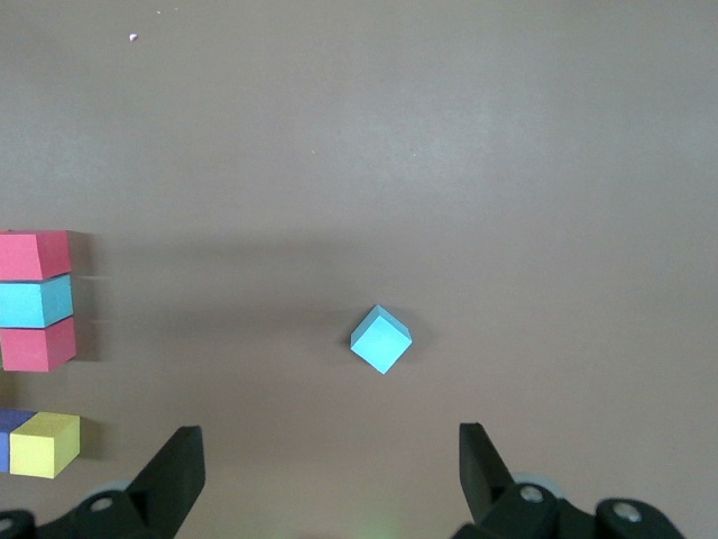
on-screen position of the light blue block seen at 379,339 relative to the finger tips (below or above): above
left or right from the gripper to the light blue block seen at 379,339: right
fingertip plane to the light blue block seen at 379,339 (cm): 40.7
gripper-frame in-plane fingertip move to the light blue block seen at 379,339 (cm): 3.8 right; 7.9 down
